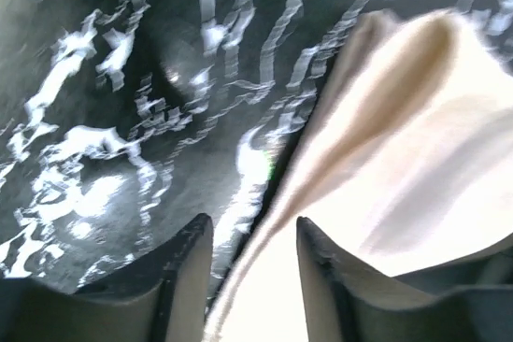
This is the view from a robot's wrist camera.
From the end effector fingertips to the large plain beige woven napkin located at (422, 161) it is sixteen centimetres.
